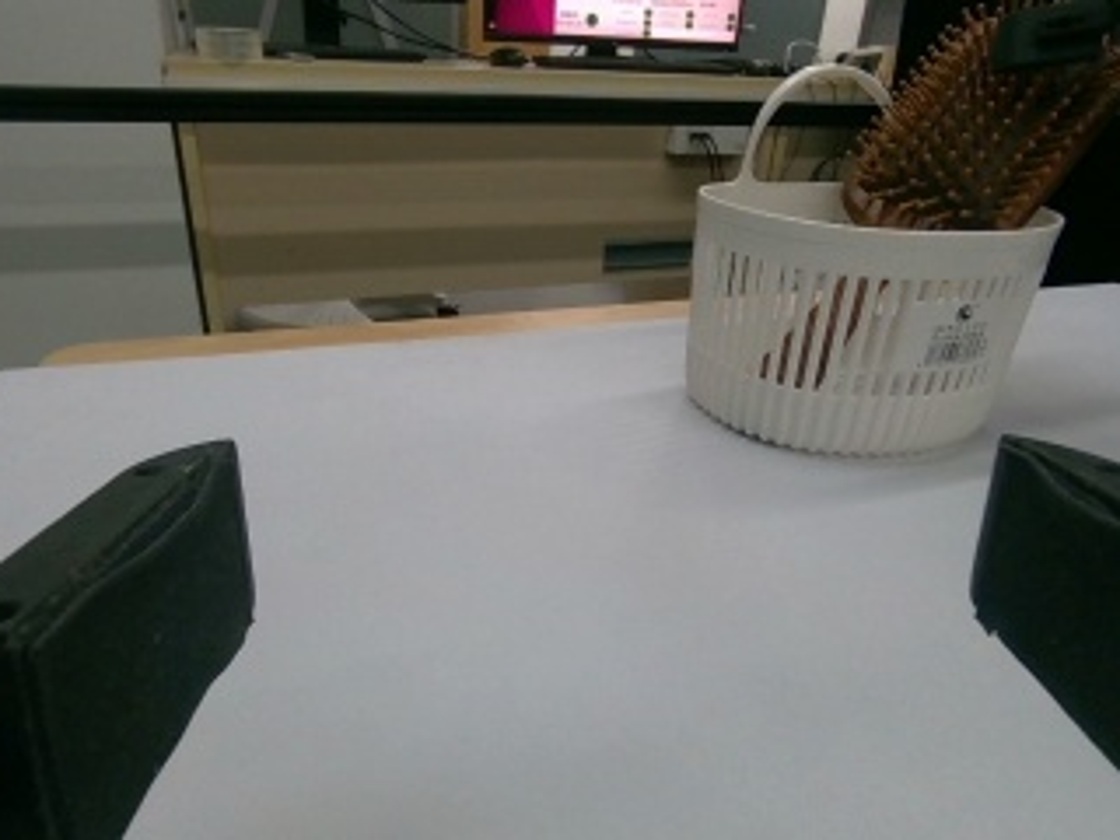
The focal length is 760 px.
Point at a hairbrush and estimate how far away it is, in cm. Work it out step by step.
Location: (985, 131)
Opposite edges: (916, 71), (1058, 184)
Apparent span = sqrt((1058 - 916)^2 + (184 - 71)^2) = 181 px
Physical span: about 7.9 cm
Depth = focal length * physical span / apparent span = 760 * 7.9 / 181 = 33.2 cm
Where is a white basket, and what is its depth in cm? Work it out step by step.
Location: (855, 323)
Opposite edges: (697, 211), (1016, 336)
Apparent span = sqrt((1016 - 697)^2 + (336 - 211)^2) = 343 px
Physical span: about 14.7 cm
Depth = focal length * physical span / apparent span = 760 * 14.7 / 343 = 32.6 cm
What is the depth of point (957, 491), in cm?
31.2
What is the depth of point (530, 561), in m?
0.260
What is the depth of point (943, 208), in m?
0.338
